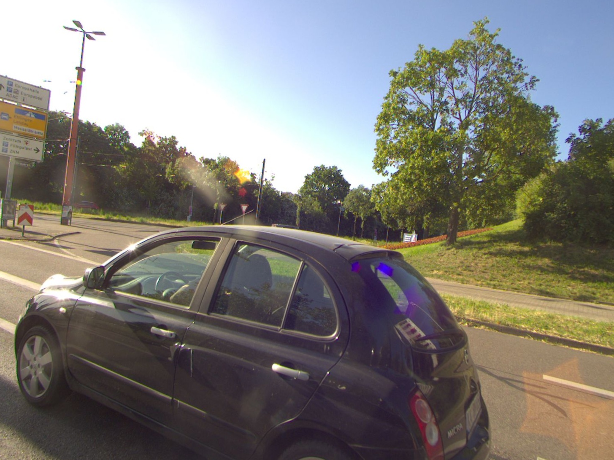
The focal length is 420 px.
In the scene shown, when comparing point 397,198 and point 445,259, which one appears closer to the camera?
point 445,259

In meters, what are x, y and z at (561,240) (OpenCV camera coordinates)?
(12.05, 0.47, 20.05)

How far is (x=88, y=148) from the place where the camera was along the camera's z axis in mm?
60423

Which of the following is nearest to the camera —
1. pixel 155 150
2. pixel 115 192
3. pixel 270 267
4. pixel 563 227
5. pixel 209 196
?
pixel 270 267

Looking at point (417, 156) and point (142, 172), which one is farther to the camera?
point (142, 172)

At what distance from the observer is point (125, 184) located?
227 ft

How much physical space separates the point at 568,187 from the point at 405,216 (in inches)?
751

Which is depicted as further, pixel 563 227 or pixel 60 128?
pixel 60 128

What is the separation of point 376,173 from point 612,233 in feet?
37.3

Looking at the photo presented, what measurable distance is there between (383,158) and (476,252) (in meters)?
7.00

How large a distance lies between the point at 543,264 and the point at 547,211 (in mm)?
4097

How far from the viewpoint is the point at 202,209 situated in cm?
7469

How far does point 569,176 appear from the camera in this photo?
21084mm

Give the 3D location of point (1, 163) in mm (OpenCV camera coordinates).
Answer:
(-43055, -8961, 57647)

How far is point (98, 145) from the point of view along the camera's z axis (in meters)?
61.1

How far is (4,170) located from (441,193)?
62.8 meters

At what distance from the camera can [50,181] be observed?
60492mm

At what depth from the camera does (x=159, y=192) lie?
71778 millimetres

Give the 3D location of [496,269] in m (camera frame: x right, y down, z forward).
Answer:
(8.31, 1.67, 18.54)

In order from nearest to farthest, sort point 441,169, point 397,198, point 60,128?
1. point 441,169
2. point 397,198
3. point 60,128

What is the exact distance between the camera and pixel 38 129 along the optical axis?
18.7 metres

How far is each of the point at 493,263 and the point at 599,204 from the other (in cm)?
494

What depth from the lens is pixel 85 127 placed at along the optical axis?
62.8 m
